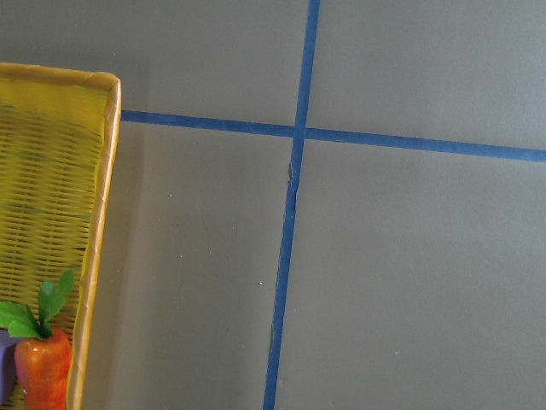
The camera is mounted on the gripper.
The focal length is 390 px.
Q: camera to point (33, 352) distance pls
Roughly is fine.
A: Maybe 0.32 metres.
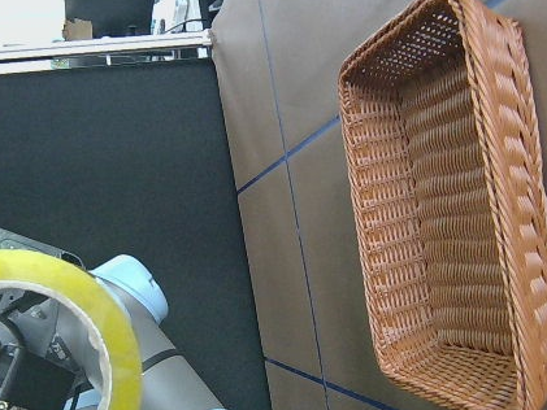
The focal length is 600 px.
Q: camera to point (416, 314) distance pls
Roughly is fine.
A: Maybe 0.66 metres.
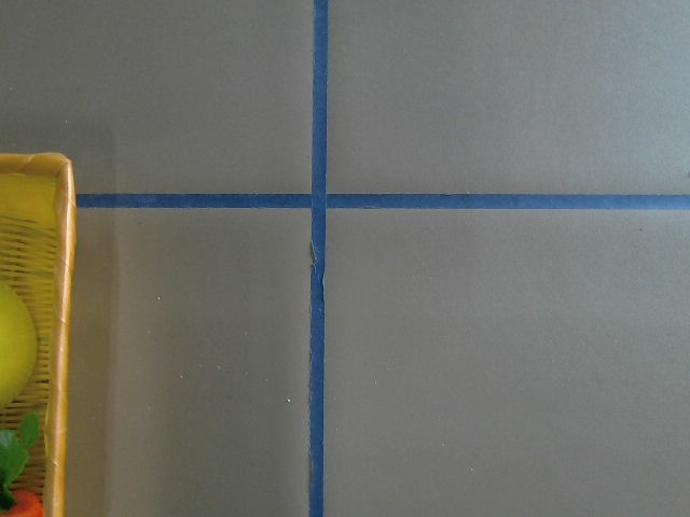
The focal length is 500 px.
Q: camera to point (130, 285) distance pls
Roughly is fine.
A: Maybe 0.35 metres.
